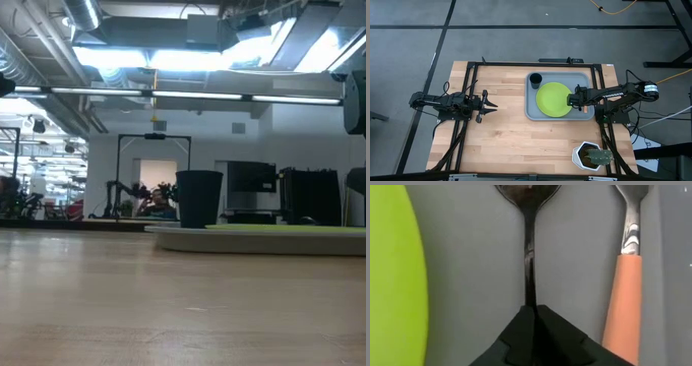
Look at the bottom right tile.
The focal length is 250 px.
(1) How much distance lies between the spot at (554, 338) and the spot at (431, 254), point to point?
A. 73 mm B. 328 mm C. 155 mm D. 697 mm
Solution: A.
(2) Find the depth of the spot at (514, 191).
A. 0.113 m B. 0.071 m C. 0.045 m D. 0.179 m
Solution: A.
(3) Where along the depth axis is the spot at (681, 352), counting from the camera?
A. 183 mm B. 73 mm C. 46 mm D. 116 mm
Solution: D.
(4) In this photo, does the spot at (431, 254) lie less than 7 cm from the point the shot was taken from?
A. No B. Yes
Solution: A.
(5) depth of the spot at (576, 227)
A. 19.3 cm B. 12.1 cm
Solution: B.
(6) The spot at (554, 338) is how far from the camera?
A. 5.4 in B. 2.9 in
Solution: B.
